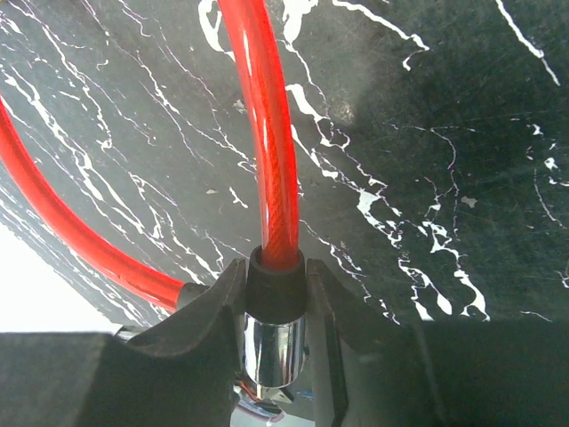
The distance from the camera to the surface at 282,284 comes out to 13.4 centimeters.
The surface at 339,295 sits 10.2 centimeters from the camera.
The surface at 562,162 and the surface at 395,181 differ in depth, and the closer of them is the surface at 562,162.
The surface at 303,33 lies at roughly 14.0 centimeters from the camera.
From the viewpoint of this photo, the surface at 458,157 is 14.2 centimeters away.
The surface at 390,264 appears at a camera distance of 19.9 centimeters.
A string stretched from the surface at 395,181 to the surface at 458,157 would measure 2.8 centimeters.
